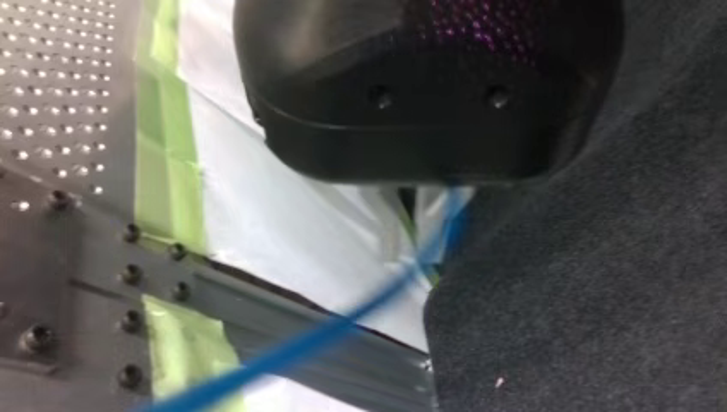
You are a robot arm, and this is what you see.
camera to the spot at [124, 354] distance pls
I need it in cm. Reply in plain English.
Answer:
The spot at [124, 354] sits about 23.7 centimeters away.
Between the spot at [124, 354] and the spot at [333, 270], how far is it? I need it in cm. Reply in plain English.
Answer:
Roughly 25.3 centimeters in a straight line.
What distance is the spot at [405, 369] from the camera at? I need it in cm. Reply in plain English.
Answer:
Somewhere near 47.1 centimeters.
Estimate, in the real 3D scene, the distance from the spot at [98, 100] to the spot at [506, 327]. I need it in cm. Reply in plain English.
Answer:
About 40.3 centimeters apart.
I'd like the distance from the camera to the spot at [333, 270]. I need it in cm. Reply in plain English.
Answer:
About 47.7 centimeters.
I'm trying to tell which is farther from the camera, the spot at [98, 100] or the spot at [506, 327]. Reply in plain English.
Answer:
Probably the spot at [506, 327].
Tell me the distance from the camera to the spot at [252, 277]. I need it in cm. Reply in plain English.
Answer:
Close to 36.2 centimeters.
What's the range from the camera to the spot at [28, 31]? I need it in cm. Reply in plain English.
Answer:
Looks like 33.4 centimeters.
